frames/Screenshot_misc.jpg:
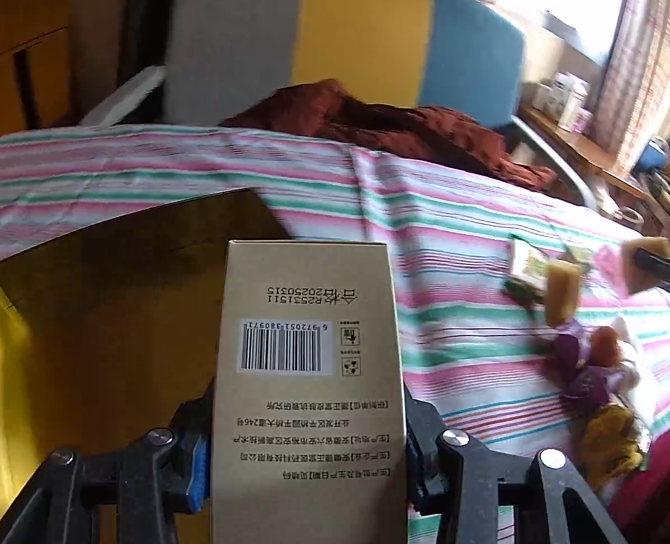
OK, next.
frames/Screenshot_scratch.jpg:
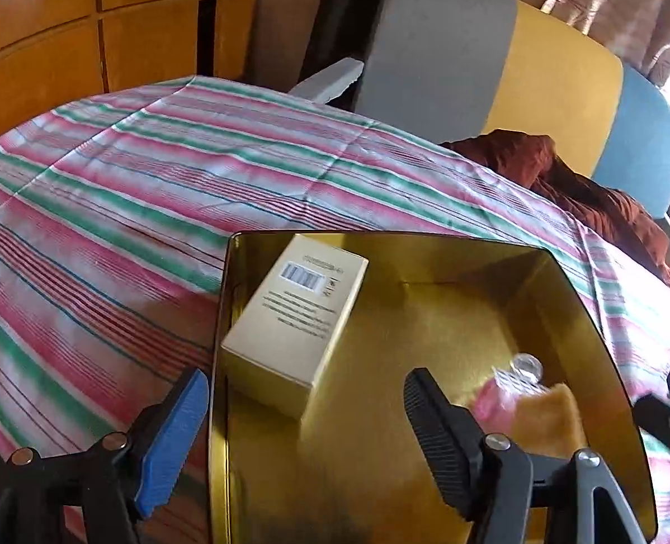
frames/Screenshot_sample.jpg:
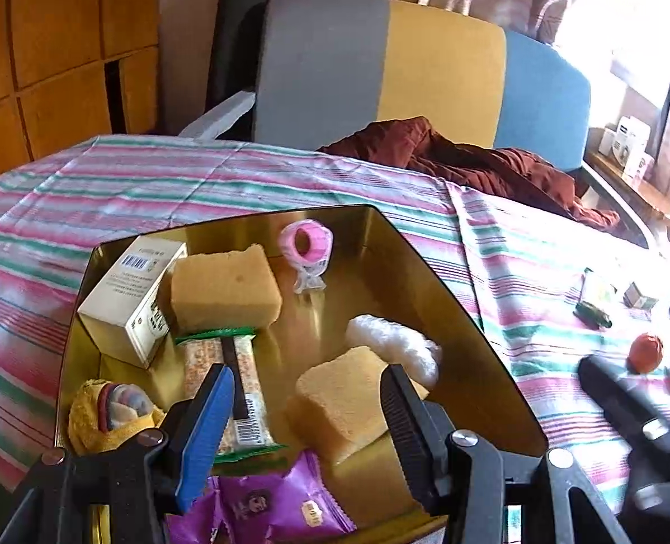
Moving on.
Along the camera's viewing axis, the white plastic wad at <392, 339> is 233 millimetres out.
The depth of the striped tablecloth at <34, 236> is 331 millimetres.
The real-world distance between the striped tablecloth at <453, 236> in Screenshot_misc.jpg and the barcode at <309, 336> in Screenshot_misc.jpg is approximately 354 millimetres.
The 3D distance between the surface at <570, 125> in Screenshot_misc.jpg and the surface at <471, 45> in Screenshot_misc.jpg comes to 625 millimetres.
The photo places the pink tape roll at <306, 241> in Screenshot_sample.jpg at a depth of 277 millimetres.
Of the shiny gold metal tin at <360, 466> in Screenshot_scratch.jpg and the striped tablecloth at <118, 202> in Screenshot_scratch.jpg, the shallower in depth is the shiny gold metal tin.
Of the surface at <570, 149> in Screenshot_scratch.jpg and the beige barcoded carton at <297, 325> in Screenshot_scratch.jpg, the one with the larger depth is the surface at <570, 149> in Screenshot_scratch.jpg.
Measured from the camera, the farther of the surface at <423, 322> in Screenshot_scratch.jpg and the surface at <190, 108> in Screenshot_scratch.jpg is the surface at <190, 108> in Screenshot_scratch.jpg.
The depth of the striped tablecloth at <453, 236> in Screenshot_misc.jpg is 403 millimetres.
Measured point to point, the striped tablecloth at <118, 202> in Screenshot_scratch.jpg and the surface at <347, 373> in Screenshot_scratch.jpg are 273 millimetres apart.
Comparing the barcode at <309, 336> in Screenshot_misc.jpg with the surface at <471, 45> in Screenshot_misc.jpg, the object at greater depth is the surface at <471, 45> in Screenshot_misc.jpg.
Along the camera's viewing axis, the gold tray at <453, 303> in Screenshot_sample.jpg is 248 millimetres out.
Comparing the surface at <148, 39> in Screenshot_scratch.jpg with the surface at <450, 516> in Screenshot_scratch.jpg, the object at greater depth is the surface at <148, 39> in Screenshot_scratch.jpg.
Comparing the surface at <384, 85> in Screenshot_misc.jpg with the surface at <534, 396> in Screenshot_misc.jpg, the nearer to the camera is the surface at <534, 396> in Screenshot_misc.jpg.
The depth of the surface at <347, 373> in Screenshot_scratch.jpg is 219 millimetres.
